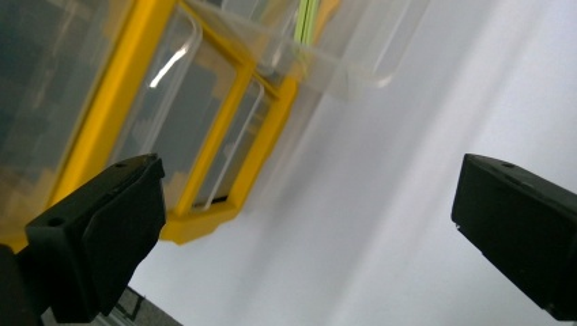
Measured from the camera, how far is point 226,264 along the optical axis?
13.09 inches

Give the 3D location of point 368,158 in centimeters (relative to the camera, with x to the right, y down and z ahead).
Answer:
(8.1, -0.5, 30.3)

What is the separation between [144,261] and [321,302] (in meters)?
0.216

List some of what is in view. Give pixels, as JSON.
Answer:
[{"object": "pulled-out drawer", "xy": [340, 55]}]

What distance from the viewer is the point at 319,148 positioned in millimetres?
315

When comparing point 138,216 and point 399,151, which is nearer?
point 138,216

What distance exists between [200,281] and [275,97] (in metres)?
0.225

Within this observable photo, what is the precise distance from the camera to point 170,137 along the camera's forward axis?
17.6 cm

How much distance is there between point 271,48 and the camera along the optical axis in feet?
0.488

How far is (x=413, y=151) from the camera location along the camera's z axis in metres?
0.294

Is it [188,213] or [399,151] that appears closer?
[188,213]

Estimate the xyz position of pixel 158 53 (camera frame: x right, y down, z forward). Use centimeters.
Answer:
(-5.7, -4.8, 12.9)

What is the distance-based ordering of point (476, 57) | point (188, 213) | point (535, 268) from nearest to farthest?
point (535, 268) < point (188, 213) < point (476, 57)

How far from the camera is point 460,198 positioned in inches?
3.53

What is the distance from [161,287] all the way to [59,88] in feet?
0.978

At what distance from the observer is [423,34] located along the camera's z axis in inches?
11.63

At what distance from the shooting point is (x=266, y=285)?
12.64 inches

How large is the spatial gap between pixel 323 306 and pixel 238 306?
0.094 metres
